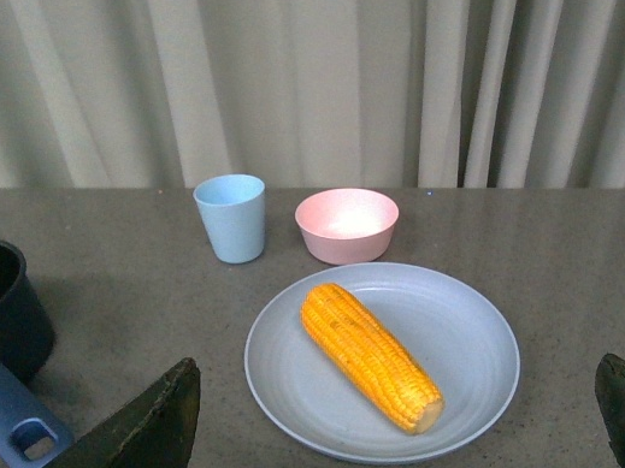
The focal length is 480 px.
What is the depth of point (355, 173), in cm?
70.0
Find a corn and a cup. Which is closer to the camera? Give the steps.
Corn: at (347, 331), depth: about 38.4 cm
Cup: at (234, 244), depth: about 53.1 cm
Compare the depths: 38.4 < 53.1
Answer: corn
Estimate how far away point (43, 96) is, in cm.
65.4
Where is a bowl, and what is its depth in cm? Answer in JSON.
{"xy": [347, 223], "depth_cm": 60.1}
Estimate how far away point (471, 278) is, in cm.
52.3
